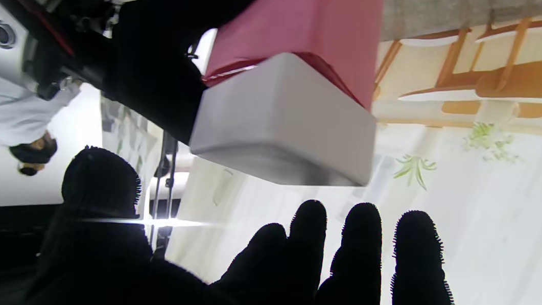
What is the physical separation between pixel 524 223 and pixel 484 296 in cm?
9.5

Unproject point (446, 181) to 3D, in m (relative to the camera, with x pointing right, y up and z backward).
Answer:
(0.255, -0.042, -0.395)

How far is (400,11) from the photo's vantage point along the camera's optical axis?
0.467 meters

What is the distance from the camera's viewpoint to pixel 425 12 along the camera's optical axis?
45.3cm

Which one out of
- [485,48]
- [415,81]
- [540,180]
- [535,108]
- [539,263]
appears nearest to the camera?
[539,263]

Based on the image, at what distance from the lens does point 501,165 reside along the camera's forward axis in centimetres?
34.3

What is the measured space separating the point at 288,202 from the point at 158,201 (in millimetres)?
951

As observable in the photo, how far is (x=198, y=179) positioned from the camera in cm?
118.4

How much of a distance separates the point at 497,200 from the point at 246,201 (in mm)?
671

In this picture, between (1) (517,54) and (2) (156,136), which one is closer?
(1) (517,54)

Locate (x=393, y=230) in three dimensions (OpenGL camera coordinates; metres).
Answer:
(0.195, -0.124, -0.434)

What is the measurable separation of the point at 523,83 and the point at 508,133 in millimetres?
75

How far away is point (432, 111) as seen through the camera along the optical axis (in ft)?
1.539

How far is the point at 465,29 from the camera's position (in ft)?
1.564

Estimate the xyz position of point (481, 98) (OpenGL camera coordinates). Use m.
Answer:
(0.311, 0.079, -0.402)

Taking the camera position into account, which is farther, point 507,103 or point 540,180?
point 507,103

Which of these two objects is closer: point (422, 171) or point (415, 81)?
point (422, 171)

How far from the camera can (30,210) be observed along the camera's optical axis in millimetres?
3727

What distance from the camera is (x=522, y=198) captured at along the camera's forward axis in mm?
311

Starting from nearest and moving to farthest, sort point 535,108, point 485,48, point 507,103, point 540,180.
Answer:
1. point 540,180
2. point 535,108
3. point 507,103
4. point 485,48

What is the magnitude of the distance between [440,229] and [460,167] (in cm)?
9.2

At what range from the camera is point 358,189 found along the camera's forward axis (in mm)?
545

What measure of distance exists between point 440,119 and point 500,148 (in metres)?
0.109
